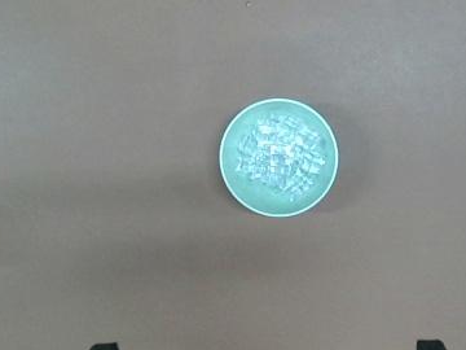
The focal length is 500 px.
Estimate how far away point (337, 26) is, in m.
0.599
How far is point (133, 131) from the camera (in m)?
0.619
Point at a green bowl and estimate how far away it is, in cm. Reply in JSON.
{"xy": [254, 195], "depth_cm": 59.9}
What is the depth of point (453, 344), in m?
0.646
